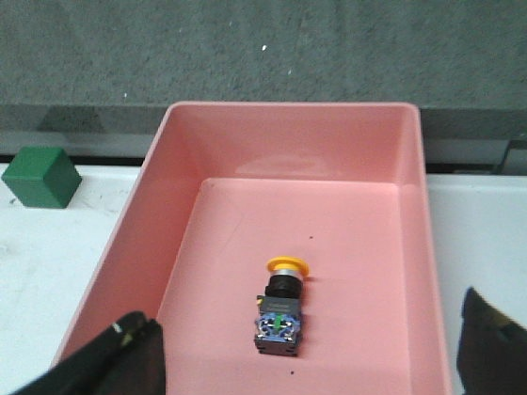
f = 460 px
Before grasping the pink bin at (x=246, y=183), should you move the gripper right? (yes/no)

no

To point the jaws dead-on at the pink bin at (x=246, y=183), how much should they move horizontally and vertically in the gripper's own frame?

Move the gripper 6.4 centimetres to the left and 7.8 centimetres down.

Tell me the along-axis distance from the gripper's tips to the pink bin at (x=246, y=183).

39.6 centimetres more.

